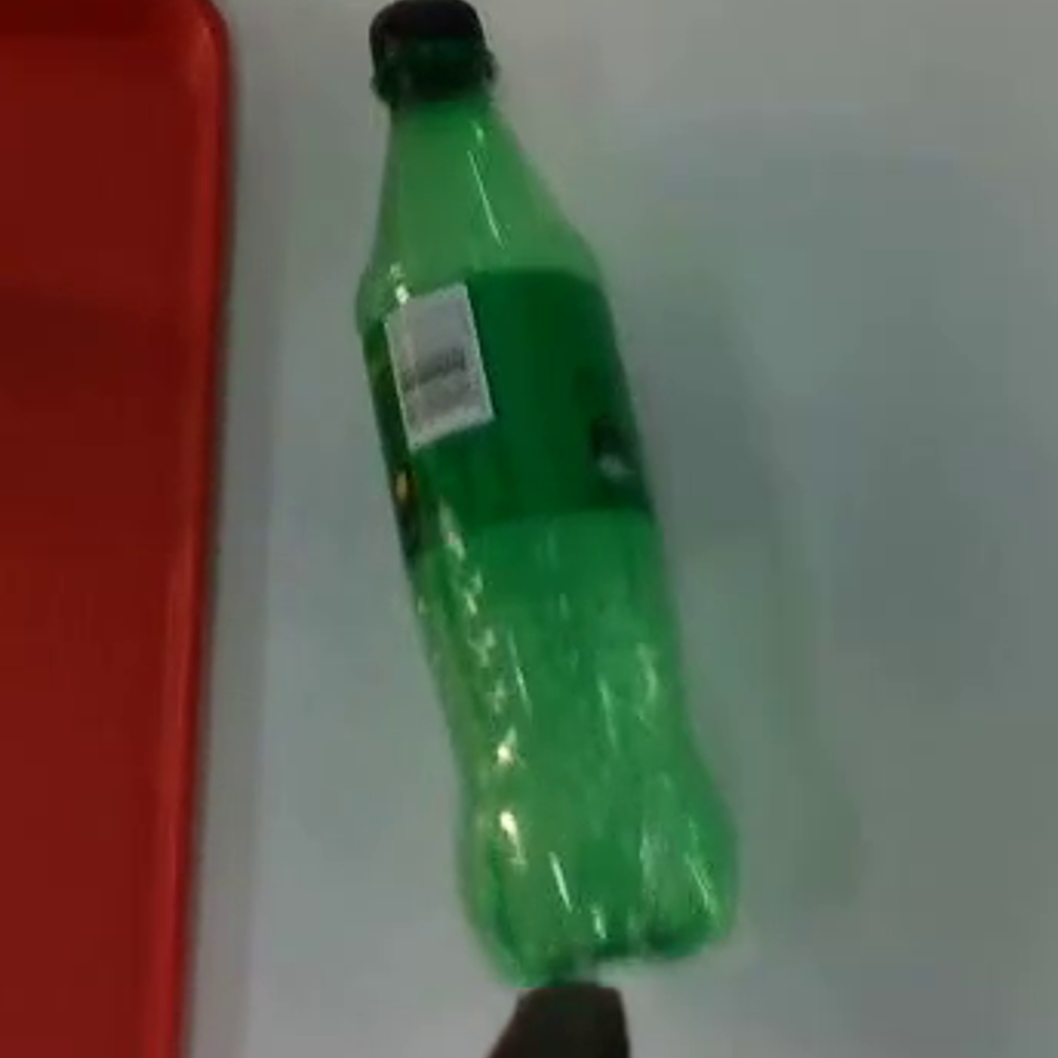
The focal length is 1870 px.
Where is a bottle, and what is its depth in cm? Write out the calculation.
Location: (595, 819)
Edge pixels: (394, 509), (641, 456)
Apparent size = √((641 - 394)² + (509 - 456)²) = 253 px
Actual size ≈ 5.8 cm
Distance = focal length · actual size / apparent size = 1870 · 5.8 / 253 = 42.9 cm
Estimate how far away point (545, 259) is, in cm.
43.6
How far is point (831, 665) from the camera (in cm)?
47.0
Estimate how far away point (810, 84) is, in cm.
51.6
